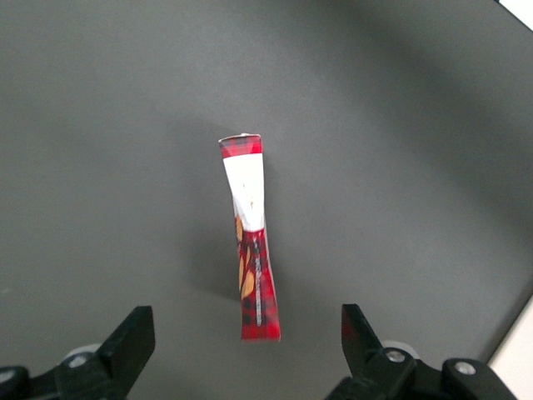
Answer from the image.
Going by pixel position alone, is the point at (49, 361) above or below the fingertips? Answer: The point at (49, 361) appears below the fingertips in the image.
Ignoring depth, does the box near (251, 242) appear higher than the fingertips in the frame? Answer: Yes.
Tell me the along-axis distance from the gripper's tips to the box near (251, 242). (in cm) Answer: 15.5 cm ahead.
